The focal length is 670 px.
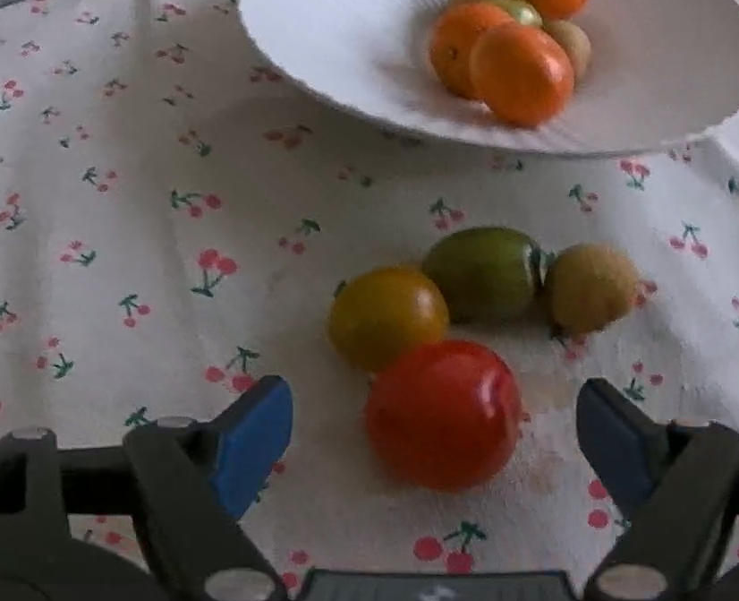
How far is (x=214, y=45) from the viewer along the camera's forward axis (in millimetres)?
278

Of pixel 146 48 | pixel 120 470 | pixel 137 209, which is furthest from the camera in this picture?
pixel 146 48

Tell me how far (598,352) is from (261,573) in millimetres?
142

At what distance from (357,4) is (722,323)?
19.6cm

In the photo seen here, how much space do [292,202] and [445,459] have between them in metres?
0.117

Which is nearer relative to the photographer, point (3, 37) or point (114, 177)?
point (114, 177)

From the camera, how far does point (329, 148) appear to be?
237 millimetres

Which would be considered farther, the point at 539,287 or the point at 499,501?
the point at 539,287

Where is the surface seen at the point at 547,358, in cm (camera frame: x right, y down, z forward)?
(5.1, 1.7, 18.6)

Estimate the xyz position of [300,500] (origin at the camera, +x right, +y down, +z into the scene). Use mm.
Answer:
(-18, 50, 162)

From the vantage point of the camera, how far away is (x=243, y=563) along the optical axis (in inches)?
2.71

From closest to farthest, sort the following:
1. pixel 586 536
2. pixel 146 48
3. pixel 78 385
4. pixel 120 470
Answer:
pixel 120 470 → pixel 586 536 → pixel 78 385 → pixel 146 48

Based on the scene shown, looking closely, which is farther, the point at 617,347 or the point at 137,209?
the point at 137,209

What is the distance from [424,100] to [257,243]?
7.6 centimetres

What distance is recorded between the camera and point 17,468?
0.083m

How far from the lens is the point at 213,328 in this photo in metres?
0.193

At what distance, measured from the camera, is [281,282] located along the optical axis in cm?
20.3

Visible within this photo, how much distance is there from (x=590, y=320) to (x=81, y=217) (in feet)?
0.558

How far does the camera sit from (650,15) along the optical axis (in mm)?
261

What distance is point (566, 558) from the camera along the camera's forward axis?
0.150m

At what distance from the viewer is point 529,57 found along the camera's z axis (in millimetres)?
194

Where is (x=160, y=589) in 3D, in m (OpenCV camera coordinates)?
(-0.022, 0.030, 0.063)

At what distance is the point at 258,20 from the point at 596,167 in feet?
0.441
